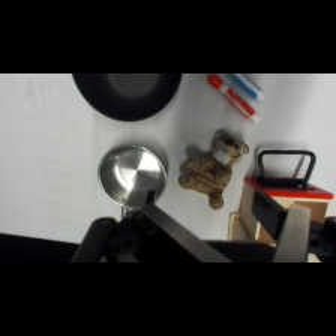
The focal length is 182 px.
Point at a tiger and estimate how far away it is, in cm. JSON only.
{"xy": [212, 168], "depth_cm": 34.6}
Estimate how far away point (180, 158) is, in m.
0.383
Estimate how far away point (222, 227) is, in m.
0.433
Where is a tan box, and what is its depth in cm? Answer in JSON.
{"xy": [288, 197], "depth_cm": 30.9}
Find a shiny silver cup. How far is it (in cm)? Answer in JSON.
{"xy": [132, 173], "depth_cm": 39.9}
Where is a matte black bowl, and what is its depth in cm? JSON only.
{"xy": [128, 93], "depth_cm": 34.7}
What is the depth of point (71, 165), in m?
0.402
